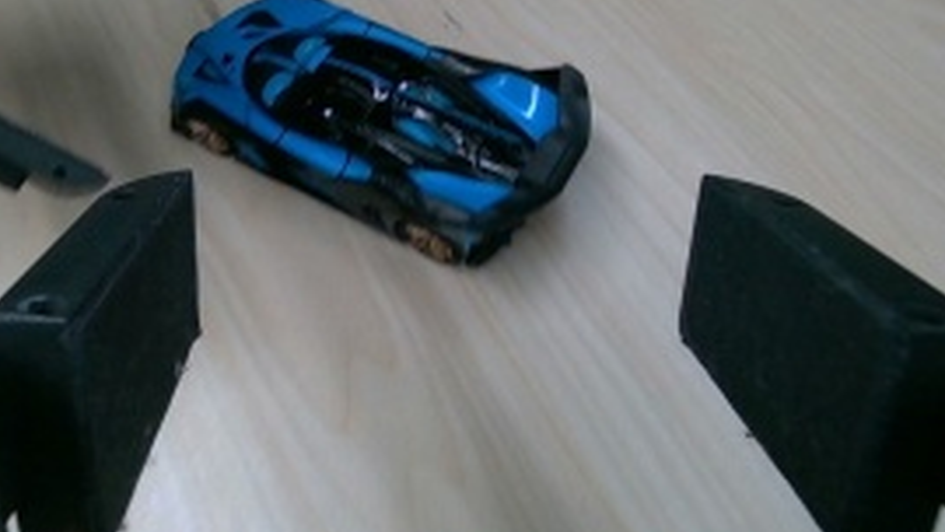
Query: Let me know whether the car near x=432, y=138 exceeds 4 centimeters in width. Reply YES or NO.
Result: YES.
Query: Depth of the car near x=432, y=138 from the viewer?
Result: 9.4 inches.
